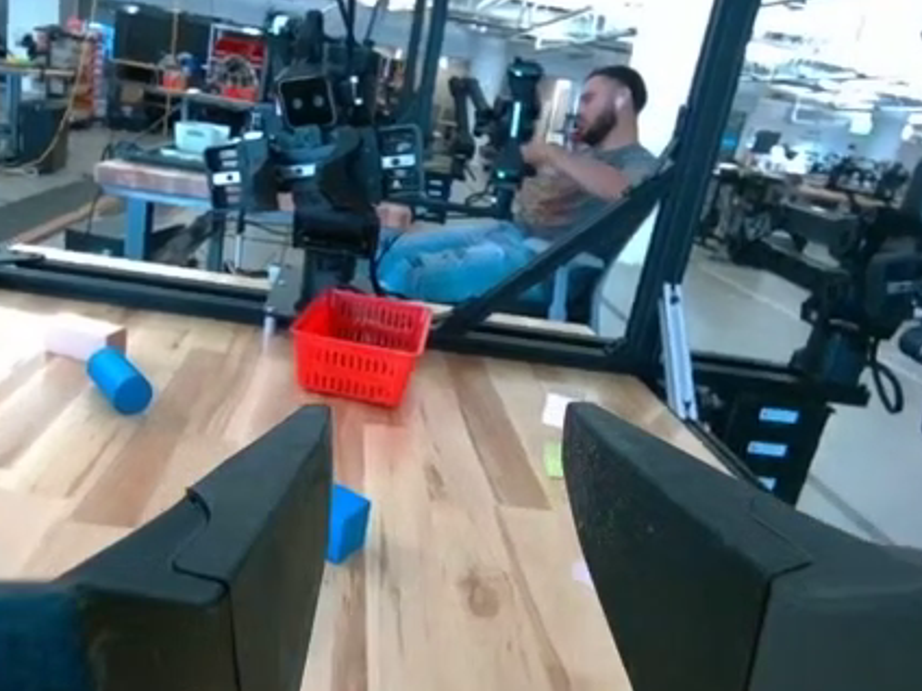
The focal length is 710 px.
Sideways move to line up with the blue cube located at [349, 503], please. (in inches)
1.5 inches to the left to line up with the blue cube located at [349, 503].
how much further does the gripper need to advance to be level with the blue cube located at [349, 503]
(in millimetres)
It's 248 millimetres.
